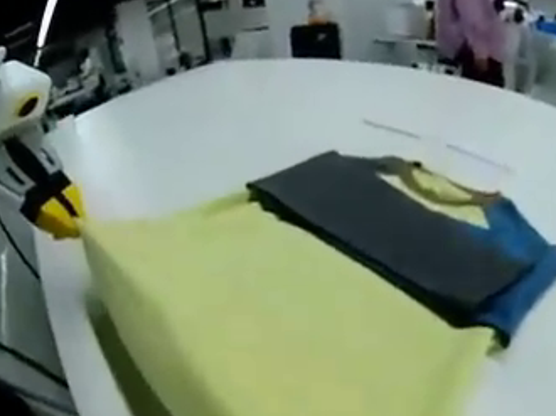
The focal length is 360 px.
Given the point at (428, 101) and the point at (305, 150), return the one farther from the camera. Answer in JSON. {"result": "point at (428, 101)"}
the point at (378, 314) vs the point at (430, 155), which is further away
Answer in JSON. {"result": "point at (430, 155)"}
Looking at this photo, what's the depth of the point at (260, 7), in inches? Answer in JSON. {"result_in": 127}
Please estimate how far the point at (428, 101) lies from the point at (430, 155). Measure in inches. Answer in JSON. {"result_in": 13}
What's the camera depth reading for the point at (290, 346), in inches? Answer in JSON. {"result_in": 8}
